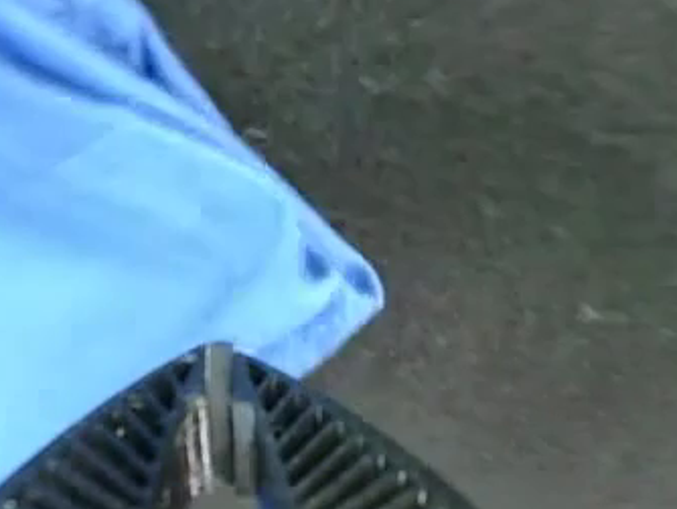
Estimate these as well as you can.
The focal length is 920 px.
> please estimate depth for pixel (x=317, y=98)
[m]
0.142 meters
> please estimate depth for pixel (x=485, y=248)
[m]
0.156 meters
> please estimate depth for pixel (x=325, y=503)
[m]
0.100 meters
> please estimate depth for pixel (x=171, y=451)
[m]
0.110 meters
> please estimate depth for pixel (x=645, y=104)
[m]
0.144 meters
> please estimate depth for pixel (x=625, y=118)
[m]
0.145 meters
